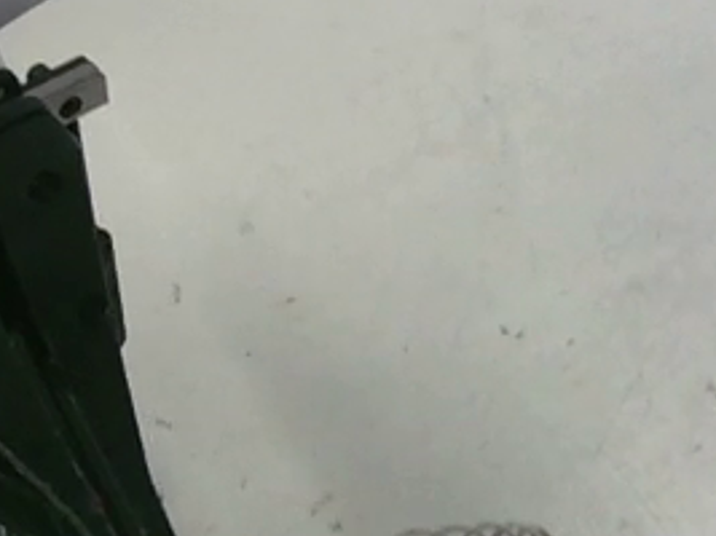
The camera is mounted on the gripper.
Input: What's the distance to the surface at x=602, y=523 from the camera position? A rough figure will do. Answer in a sentence.
Output: Looking through the camera, the surface at x=602, y=523 is about 385 mm away.
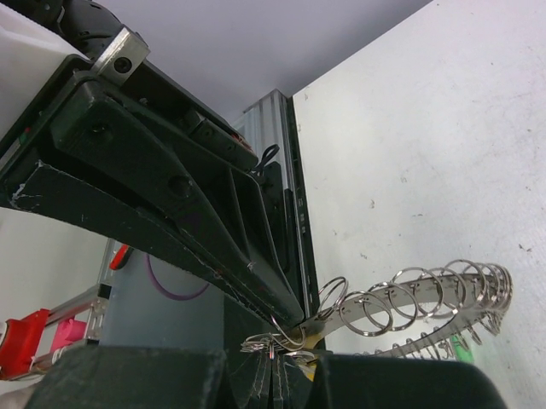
Input: What's the distance to the surface at x=457, y=237 from the camera position? A rough figure will do. Answer in a sentence.
Output: Looking through the camera, the surface at x=457, y=237 is about 332 mm away.
